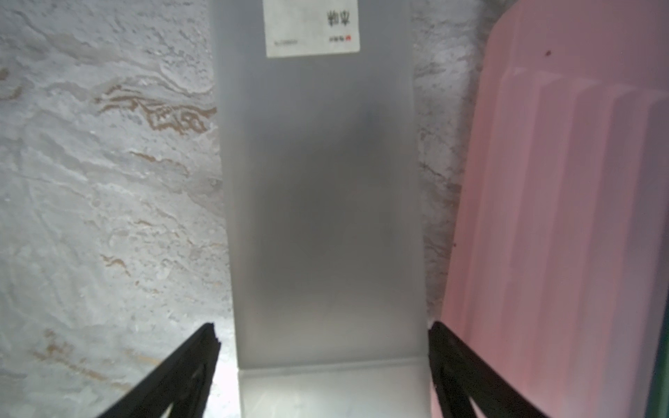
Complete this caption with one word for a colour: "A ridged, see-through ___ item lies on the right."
Pink

The white label seen at (313, 26) sideways from the fingers: how far?
Left by 5 mm.

What is the remaining forward travel for the fingers to reach the white label seen at (313, 26)?
43 mm.

How far ahead, along the approach direction, is the translucent pink case seen at (561, 217) from the gripper fingers?
22 mm.

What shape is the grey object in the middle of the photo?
A long rectangle

What would it take, sideways and vertically, for the arm to point at the translucent pink case seen at (561, 217)?
Right by 96 mm / up by 41 mm.

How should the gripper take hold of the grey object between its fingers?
Close the fingers gently on its two long sides so it isn't squashed or scratched.

